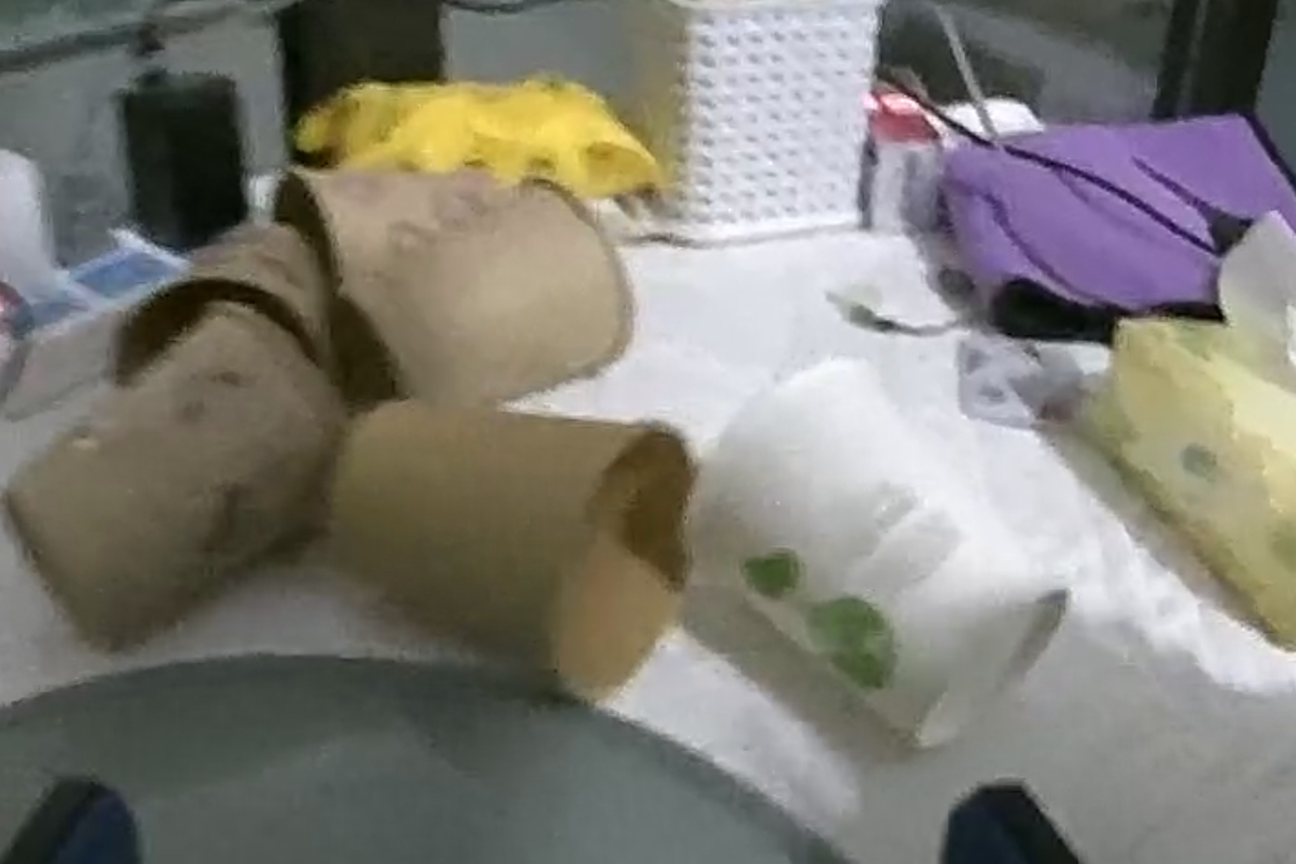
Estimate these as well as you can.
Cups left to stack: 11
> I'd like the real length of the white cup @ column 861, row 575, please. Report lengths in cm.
10.0 centimeters
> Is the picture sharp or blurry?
The picture is rather blurry, with soft edges and little fine detail.
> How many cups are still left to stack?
11 cups
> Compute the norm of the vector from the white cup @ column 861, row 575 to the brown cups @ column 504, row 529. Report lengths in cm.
8.7 centimeters
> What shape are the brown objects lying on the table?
They are roughly cylindrical, like short tubes or cups.
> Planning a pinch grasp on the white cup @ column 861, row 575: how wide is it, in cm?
6.1 centimeters
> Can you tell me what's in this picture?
Several brown cup-like cylinders and a white one with green spots lie on a white surface, with a white basket, a yellow item and a purple item around them.
